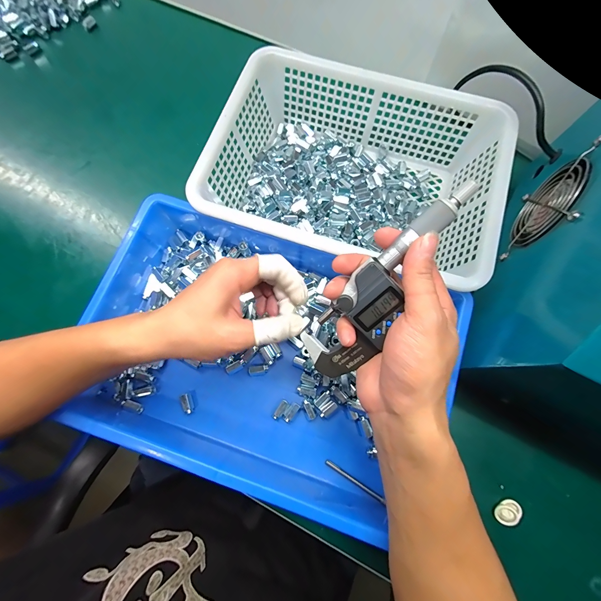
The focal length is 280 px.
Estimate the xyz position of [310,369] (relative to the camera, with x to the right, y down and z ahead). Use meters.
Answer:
(0.011, 0.075, 0.308)

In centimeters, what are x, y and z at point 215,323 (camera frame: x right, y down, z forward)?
(-6.1, 1.7, 20.2)

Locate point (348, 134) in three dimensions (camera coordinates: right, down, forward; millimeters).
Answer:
(66, -230, 390)

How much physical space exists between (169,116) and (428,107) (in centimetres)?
35.8

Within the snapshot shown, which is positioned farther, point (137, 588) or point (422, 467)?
point (137, 588)

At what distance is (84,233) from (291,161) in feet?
0.95

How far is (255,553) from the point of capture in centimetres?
33.3

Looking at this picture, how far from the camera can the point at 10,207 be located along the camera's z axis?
0.38 m

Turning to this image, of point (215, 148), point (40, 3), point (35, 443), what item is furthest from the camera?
point (35, 443)

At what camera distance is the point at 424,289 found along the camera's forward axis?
17.4 centimetres

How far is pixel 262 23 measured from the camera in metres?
0.56

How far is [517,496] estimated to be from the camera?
0.961ft

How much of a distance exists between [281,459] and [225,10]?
0.76 metres

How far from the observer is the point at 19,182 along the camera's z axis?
1.300 ft

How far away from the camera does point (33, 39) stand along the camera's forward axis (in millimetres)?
451

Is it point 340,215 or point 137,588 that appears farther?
point 340,215

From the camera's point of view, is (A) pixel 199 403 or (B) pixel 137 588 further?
(A) pixel 199 403

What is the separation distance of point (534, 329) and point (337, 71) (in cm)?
35.5

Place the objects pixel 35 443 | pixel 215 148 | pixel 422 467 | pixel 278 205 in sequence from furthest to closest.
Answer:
pixel 35 443, pixel 278 205, pixel 215 148, pixel 422 467

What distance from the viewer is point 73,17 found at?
0.46 metres

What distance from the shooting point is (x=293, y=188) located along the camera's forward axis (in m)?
0.36

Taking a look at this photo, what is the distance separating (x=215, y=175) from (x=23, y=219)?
0.28 metres
